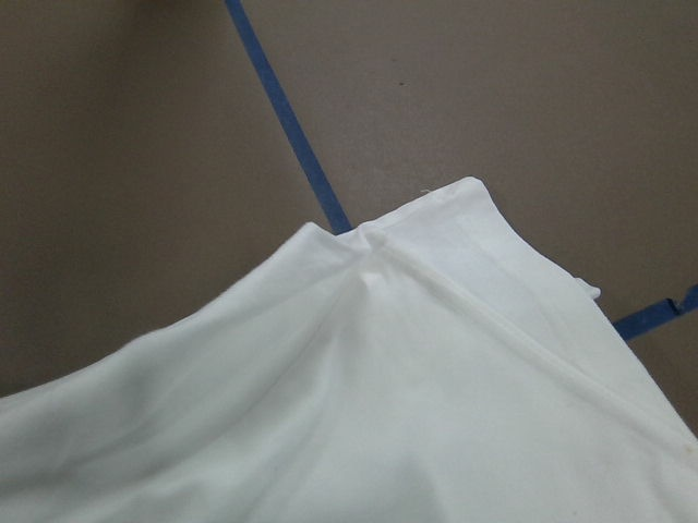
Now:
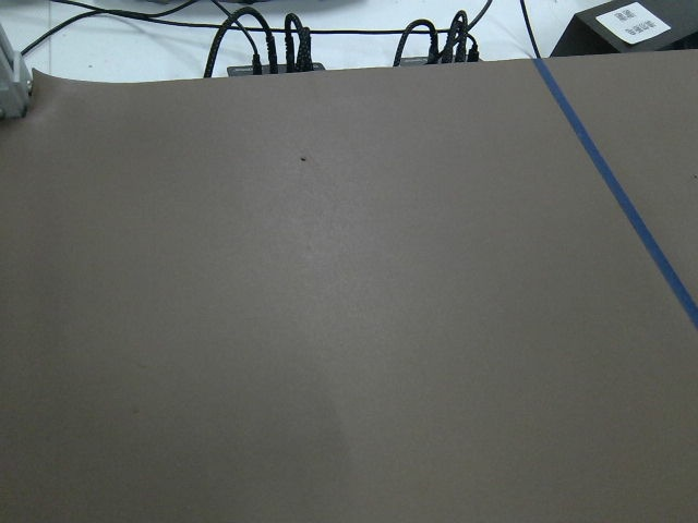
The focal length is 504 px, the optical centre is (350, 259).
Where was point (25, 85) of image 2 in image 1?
out of view
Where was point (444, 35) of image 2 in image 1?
out of view
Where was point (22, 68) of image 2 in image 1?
out of view
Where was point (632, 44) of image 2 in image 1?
out of view
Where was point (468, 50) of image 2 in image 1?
out of view
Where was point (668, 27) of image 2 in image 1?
out of view
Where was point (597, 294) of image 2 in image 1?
out of view
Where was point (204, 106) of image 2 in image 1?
out of view
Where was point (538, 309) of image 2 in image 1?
out of view
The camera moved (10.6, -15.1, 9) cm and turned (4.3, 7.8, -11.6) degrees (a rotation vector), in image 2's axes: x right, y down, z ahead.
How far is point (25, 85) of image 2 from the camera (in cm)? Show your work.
In image 1: out of view, so can't triangulate
Depth by eye ≈ 29.0 cm
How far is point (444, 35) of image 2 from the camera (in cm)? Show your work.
In image 1: out of view, so can't triangulate
Depth by eye ≈ 50.3 cm
